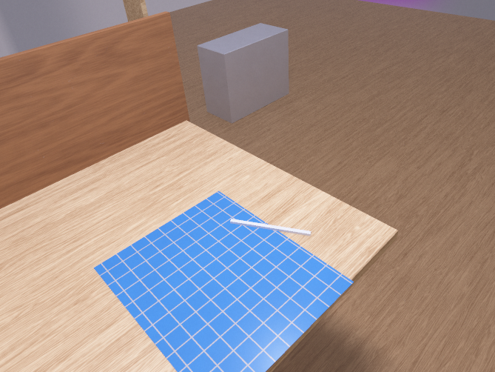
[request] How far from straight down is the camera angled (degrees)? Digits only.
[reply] 52
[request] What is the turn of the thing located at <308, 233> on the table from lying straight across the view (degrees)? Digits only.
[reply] 17
